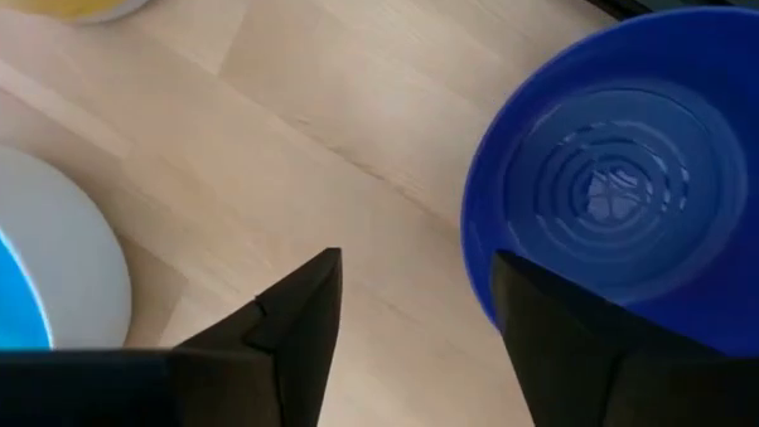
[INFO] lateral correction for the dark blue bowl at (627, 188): Right 0.088 metres.
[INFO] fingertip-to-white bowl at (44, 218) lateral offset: Left 0.144 metres.
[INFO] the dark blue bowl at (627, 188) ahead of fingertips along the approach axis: 0.061 metres.
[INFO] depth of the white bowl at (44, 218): 0.158 metres.
